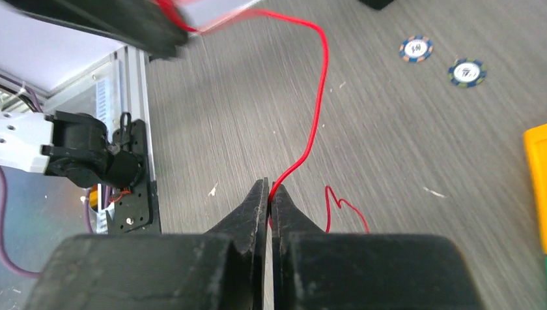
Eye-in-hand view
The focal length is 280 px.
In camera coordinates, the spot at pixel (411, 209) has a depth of 0.322 meters.
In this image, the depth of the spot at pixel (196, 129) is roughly 0.475 meters.
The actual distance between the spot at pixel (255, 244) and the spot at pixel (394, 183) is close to 0.305 meters.
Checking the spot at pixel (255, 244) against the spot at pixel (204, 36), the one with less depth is the spot at pixel (255, 244).
